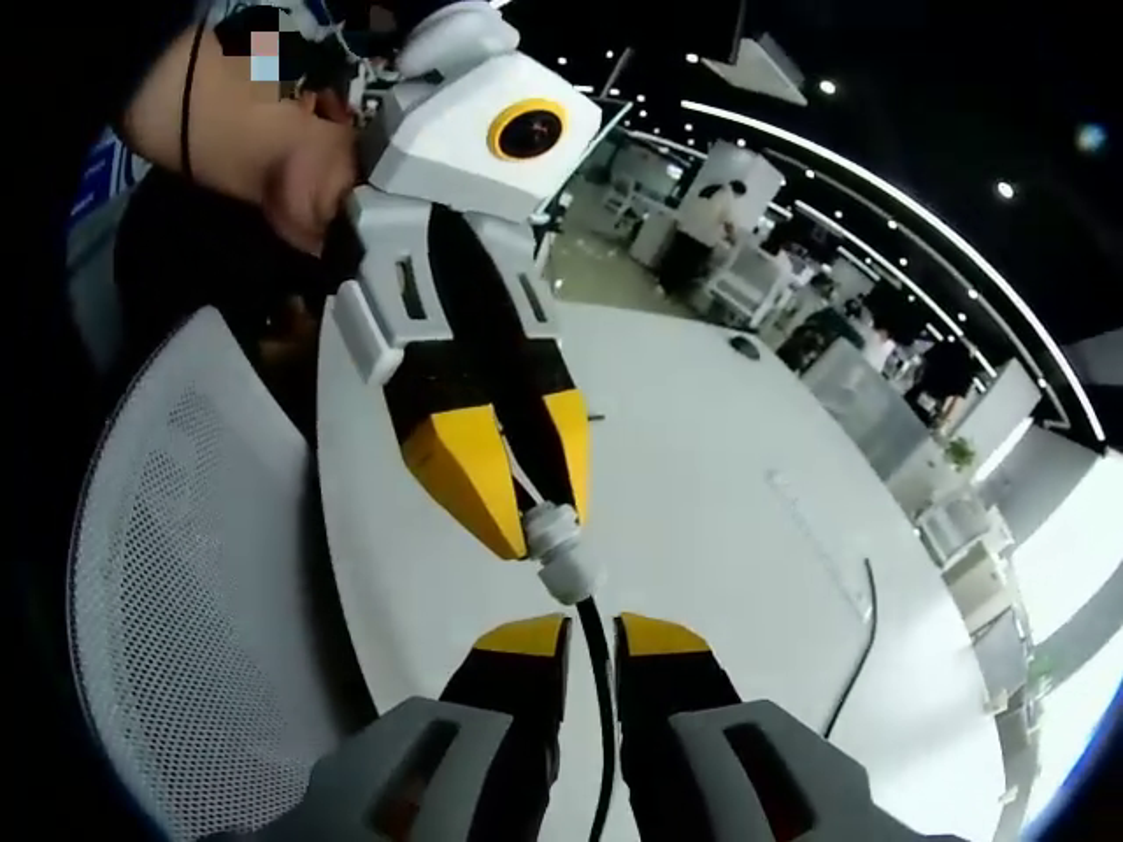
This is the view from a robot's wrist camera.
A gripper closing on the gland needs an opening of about 1.6 cm.
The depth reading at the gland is 11.1 cm.
